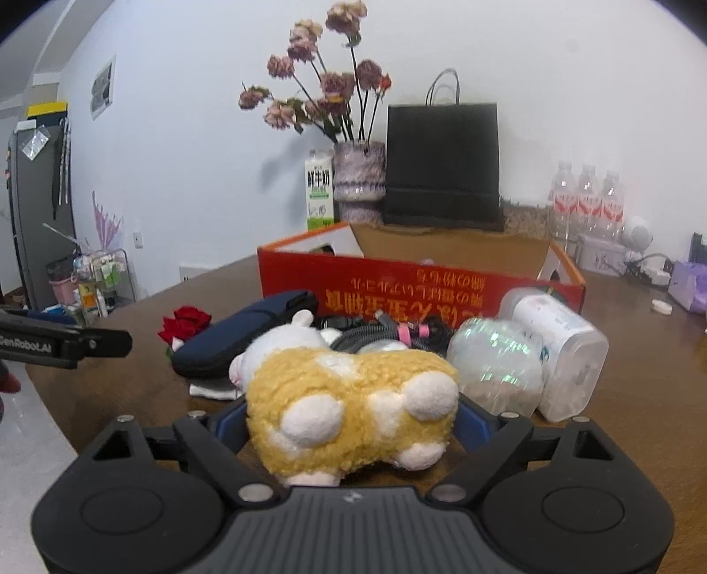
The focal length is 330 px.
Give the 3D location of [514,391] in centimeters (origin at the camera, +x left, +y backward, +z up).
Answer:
(-9.0, -16.8, -4.1)

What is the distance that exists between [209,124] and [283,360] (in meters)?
1.26

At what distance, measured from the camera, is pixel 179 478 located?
0.180 ft

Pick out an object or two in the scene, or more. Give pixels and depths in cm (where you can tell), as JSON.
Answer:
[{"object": "red box", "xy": [420, 287], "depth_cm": 28.5}, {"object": "table", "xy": [641, 398]}, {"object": "clear plastic ball", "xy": [495, 367]}, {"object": "plush toy", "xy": [354, 398], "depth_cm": 11.3}]

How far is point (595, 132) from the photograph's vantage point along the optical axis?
52.7 cm

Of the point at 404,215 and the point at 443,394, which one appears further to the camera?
the point at 404,215

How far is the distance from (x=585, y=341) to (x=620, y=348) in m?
0.17

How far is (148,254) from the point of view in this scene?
4.697ft

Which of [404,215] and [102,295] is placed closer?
[404,215]

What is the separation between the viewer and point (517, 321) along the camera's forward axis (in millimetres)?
210

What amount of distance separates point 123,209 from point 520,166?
1848 millimetres

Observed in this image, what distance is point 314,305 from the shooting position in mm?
294

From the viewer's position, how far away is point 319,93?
0.79 m

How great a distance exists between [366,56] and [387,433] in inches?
37.51

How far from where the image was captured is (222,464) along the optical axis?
0.07 metres

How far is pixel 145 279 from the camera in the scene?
151.9 centimetres

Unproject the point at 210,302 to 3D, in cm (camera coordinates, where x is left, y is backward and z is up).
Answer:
(19.8, -42.2, 2.3)

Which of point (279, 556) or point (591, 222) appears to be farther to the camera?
point (591, 222)
